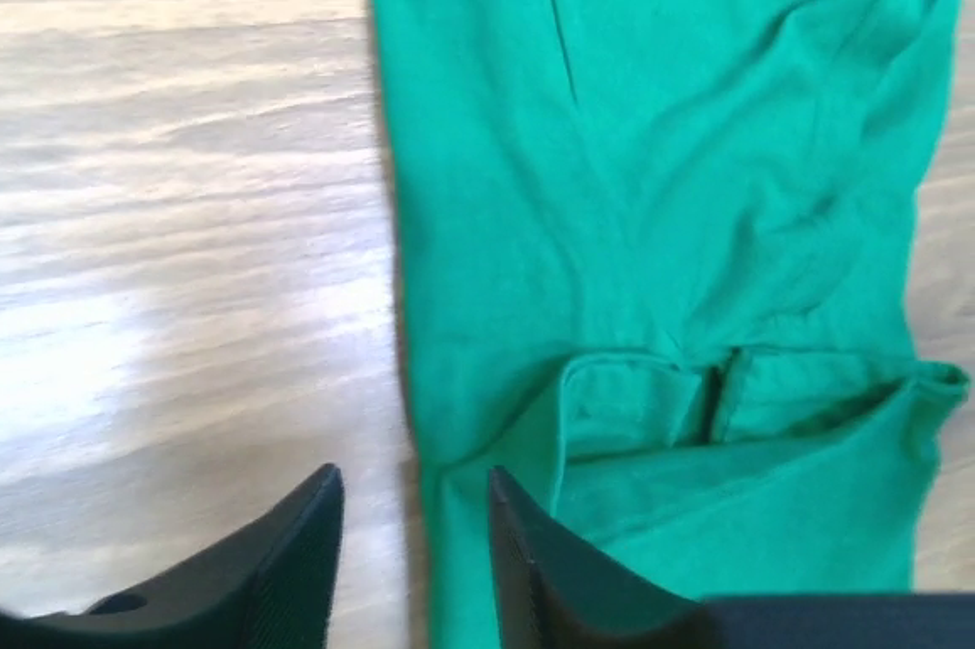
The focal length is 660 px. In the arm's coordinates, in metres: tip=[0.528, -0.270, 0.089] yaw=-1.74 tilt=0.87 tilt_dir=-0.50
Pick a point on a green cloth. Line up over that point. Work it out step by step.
Green cloth: at (658, 177)
Going straight down, the gripper lands at: (348, 442)
Gap right in the picture ≈ 0.107 m
Gap up in the picture ≈ 0.088 m
Picture right, in the arm's axes = (cos(yaw), sin(yaw)) = (cos(-1.74), sin(-1.74)) = (-0.168, -0.986)
Picture up, in the arm's axes = (-sin(yaw), cos(yaw)) = (0.986, -0.168)
Move = gap right * picture right + gap up * picture up = 0.107 * (-0.168, -0.986) + 0.088 * (0.986, -0.168) = (0.069, -0.120) m
Target = tip + move = (0.528, -0.270) + (0.069, -0.120) = (0.597, -0.390) m
Length of the move = sqrt(0.069^2 + (-0.120)^2) = 0.138 m
Already lined up (within 0.02 m)? 0.138 >= 0.02, so no
